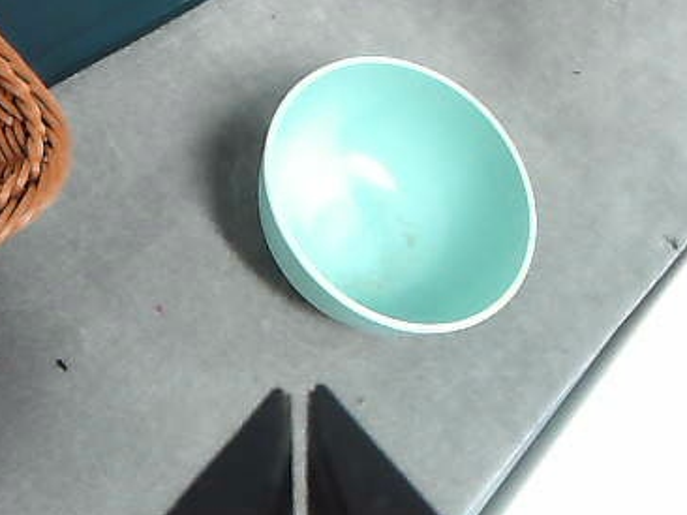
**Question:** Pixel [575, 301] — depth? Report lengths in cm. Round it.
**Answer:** 43 cm

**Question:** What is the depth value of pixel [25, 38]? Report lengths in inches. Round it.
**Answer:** 14 in

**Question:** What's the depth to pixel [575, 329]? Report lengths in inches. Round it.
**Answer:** 17 in

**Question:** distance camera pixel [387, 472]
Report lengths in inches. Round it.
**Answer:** 4 in

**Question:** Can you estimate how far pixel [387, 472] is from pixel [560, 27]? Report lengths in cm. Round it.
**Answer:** 44 cm

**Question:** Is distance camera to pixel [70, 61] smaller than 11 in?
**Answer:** no

